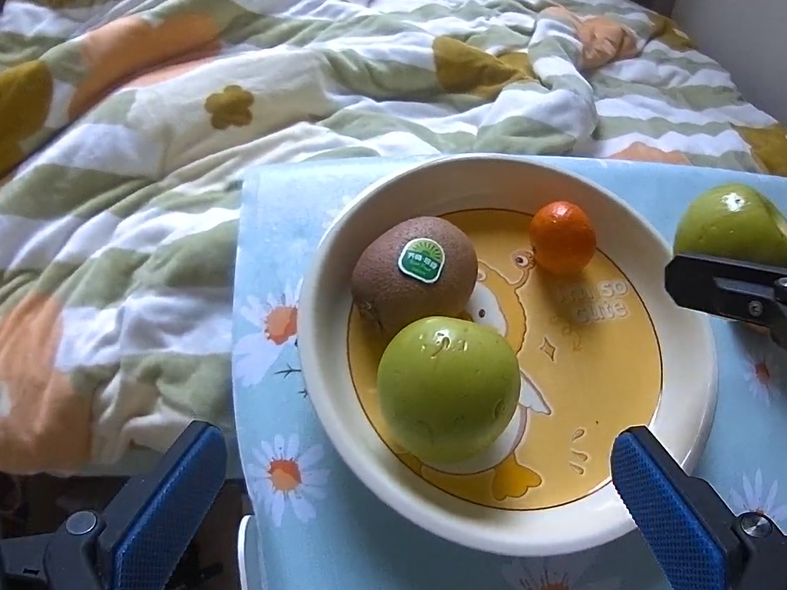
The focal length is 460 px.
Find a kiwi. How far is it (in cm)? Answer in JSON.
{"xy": [418, 272], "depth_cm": 18.6}
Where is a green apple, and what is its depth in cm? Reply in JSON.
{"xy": [447, 379], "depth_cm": 15.0}
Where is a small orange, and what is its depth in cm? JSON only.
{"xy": [562, 235], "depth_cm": 21.6}
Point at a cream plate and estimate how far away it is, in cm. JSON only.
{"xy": [608, 352], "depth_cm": 21.8}
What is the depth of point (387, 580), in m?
0.16
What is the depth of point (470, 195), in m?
0.25
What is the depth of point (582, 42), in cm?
71.1
